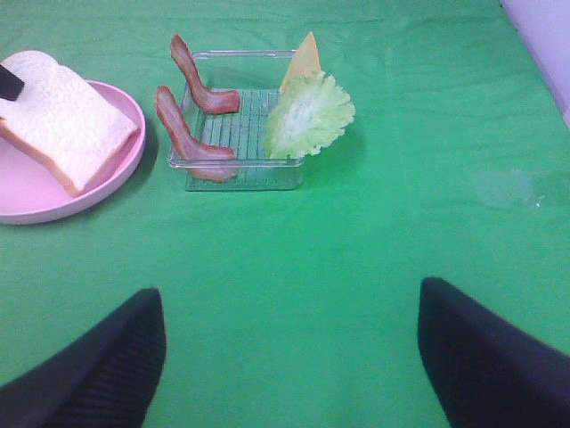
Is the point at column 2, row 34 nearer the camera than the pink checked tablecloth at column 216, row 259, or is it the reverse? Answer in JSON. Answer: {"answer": null}
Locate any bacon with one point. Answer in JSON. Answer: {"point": [183, 128]}
